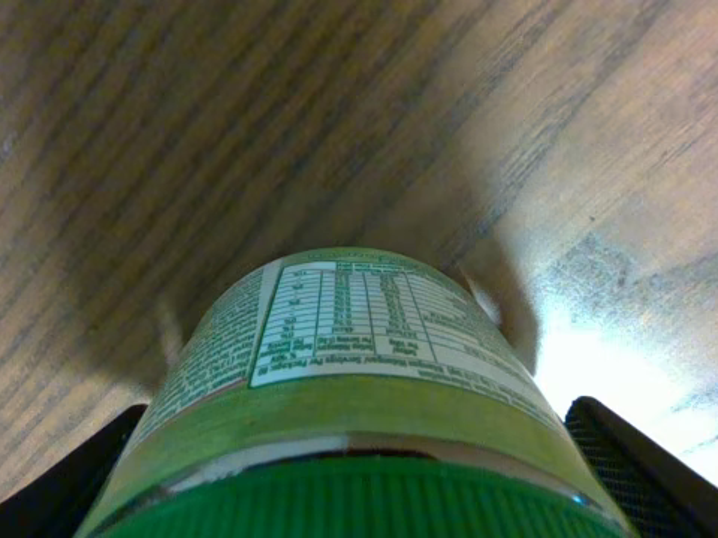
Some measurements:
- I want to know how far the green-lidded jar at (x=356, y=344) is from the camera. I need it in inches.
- Maybe 2.7 inches.
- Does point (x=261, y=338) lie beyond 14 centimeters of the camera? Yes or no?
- no
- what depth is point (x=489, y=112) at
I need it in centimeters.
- About 8.9 centimeters.
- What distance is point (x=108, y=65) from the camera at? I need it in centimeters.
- Point (x=108, y=65) sits about 8.5 centimeters away.
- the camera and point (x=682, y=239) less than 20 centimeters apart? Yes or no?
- yes
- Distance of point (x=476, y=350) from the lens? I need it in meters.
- Around 0.076 meters.
